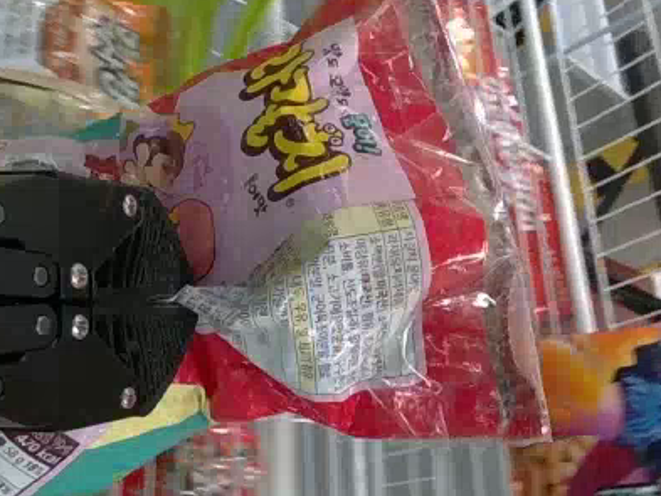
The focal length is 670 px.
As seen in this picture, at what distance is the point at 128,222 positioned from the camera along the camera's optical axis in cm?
15.5

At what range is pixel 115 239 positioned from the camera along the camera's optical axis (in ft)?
0.49

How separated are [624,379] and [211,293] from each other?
23.1cm

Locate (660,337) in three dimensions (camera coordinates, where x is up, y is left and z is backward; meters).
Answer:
(-0.046, -0.171, -0.325)

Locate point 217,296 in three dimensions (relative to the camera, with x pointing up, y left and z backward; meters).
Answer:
(-0.013, 0.030, -0.183)

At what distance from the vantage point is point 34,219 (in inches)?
5.11

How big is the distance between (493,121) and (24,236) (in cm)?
42.2

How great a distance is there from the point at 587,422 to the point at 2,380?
0.920 feet

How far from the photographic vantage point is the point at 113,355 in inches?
5.97

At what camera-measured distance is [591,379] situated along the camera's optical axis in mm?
329

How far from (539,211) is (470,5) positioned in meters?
0.18

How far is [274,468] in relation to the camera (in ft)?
0.92

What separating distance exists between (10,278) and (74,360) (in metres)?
0.03

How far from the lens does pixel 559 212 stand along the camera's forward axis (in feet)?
1.61

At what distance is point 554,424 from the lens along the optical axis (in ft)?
1.09

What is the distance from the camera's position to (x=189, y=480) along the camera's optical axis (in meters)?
0.60

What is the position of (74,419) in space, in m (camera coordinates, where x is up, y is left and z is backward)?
(-0.035, 0.052, -0.141)
